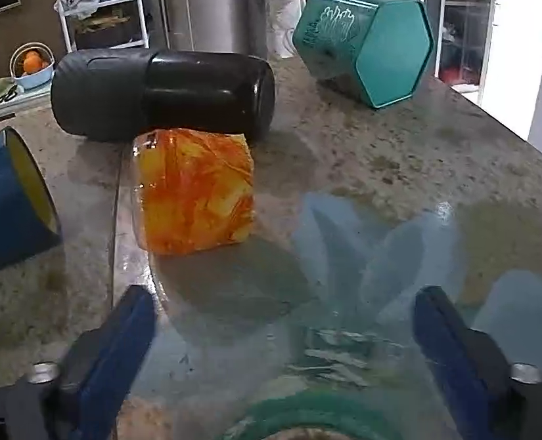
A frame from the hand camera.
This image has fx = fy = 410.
Question: Is the surface at column 489, row 46 nearer than 39 inches to the camera or not? Answer in JSON.
Answer: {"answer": false}

Question: How much distance separates the camera from the surface at column 248, row 295, in inches? Answer in JSON.
Answer: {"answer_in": 7.6}

Question: Which would the camera see as farther away: the surface at column 259, row 383 or the surface at column 536, row 402? Answer in JSON.
Answer: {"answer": "surface at column 259, row 383"}

Question: Camera distance of the surface at column 92, row 72, in inches? Answer in JSON.
Answer: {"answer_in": 10.6}

